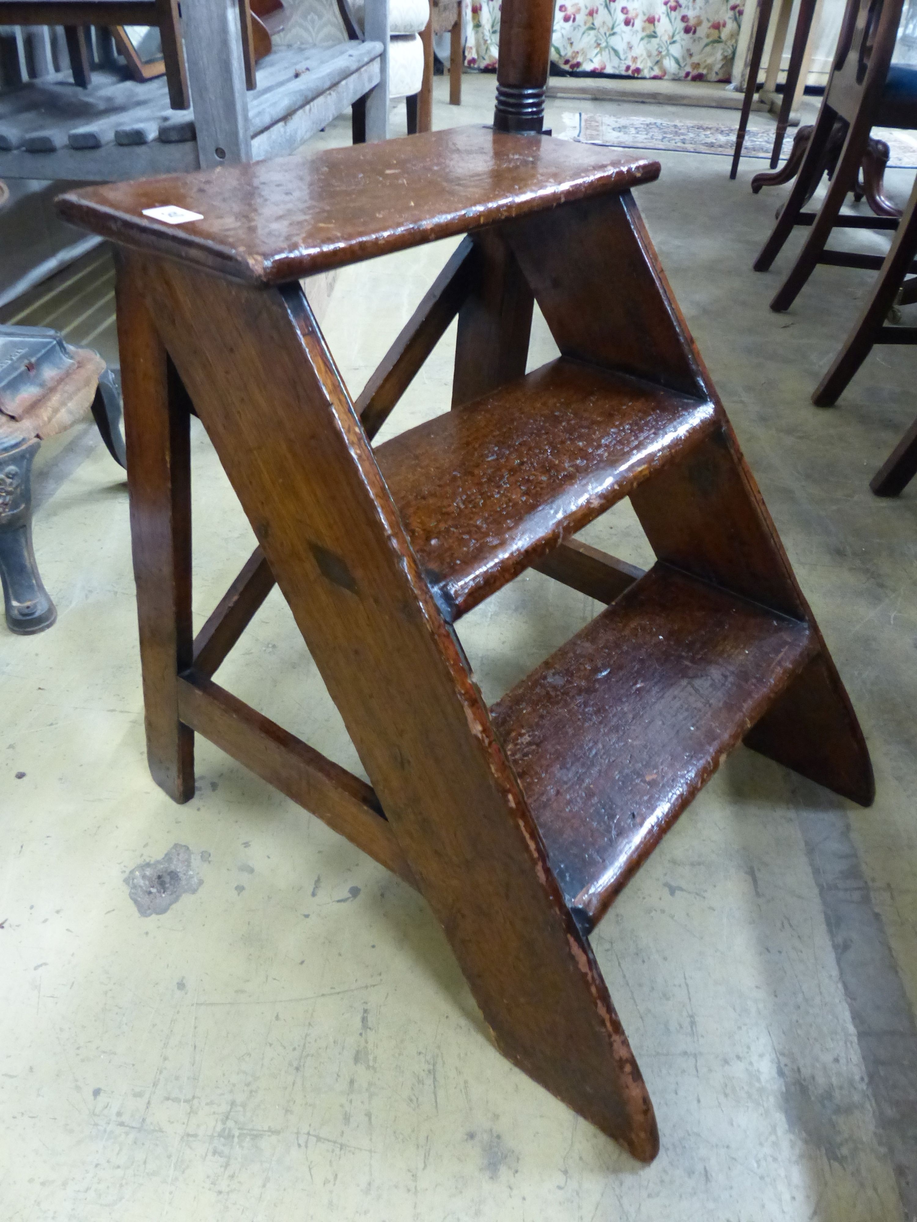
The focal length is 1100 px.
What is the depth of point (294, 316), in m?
0.70
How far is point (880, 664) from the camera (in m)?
1.29
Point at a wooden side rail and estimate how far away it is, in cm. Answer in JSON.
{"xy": [291, 768], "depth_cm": 94.5}
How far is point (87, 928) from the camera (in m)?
0.97
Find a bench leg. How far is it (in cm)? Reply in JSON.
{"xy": [158, 534], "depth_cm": 92.7}
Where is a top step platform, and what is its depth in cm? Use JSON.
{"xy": [351, 201], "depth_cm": 78.5}
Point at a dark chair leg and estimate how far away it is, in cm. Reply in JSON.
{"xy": [824, 217], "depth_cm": 213.3}
